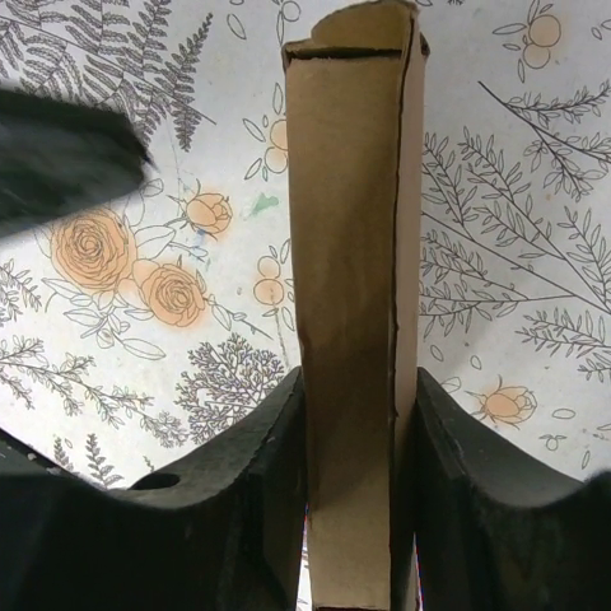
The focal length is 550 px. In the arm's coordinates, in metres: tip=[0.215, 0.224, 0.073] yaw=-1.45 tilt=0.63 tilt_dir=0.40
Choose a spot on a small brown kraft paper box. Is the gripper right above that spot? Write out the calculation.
Small brown kraft paper box: pixel (355, 69)
Going straight down, the gripper lands at: (359, 379)
Gap right in the image ≈ 0.006 m
Gap up in the image ≈ 0.074 m
Image right, in the arm's axes = (cos(yaw), sin(yaw)) = (cos(-1.45), sin(-1.45)) = (0.121, -0.993)
Image up, in the arm's axes = (-sin(yaw), cos(yaw)) = (0.993, 0.121)
Move = gap right × image right + gap up × image up = 0.006 × (0.121, -0.993) + 0.074 × (0.993, 0.121) = (0.074, 0.003) m
Target = tip + move = (0.215, 0.224) + (0.074, 0.003) = (0.289, 0.227) m
Distance to move = √(0.074² + 0.003²) = 0.074 m
Lined up (within 0.02 m)? 0.074 ≥ 0.02, so no
